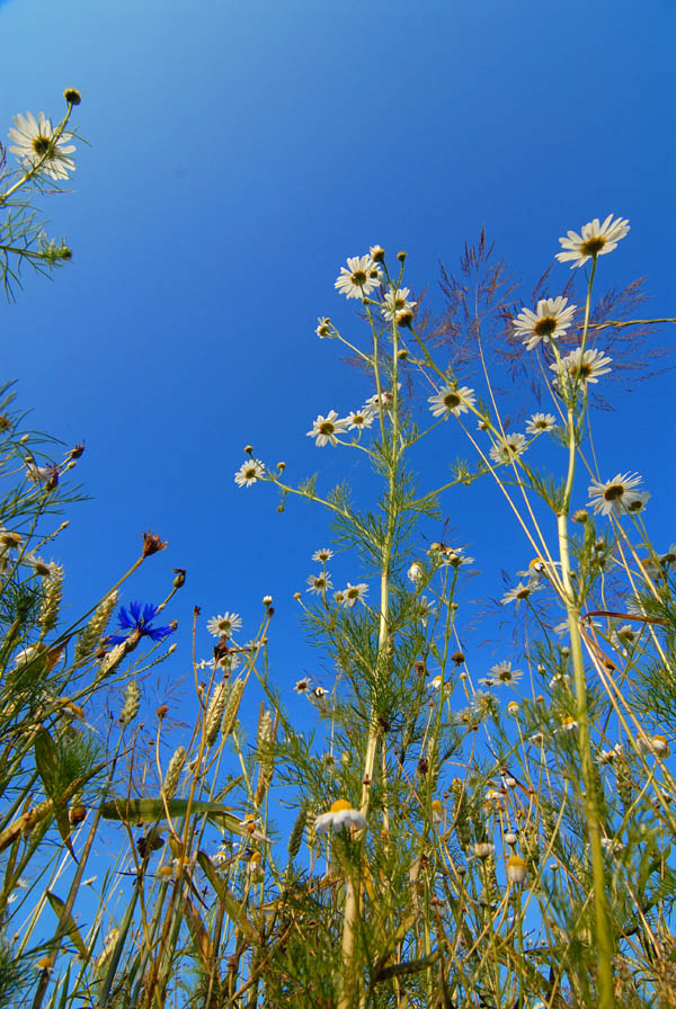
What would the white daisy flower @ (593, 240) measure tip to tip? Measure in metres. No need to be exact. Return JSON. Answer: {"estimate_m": 0.04}
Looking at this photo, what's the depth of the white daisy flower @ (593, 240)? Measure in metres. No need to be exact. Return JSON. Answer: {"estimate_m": 0.30}
